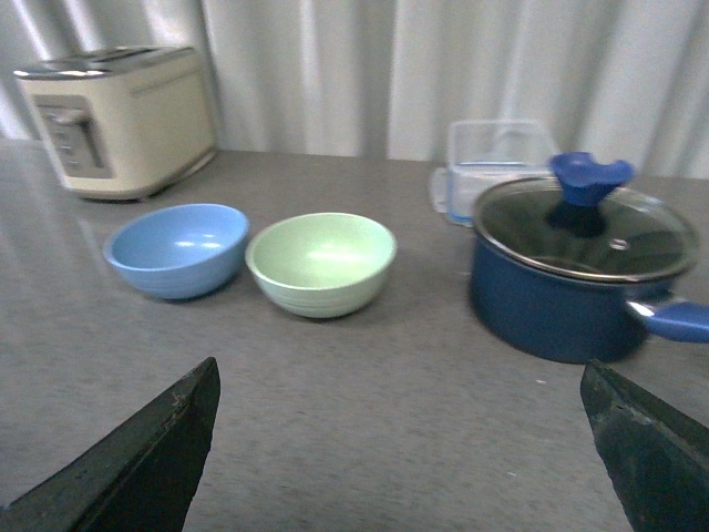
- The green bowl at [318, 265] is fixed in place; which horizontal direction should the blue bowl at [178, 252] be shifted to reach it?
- right
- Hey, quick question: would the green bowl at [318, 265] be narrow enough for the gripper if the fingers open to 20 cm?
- yes
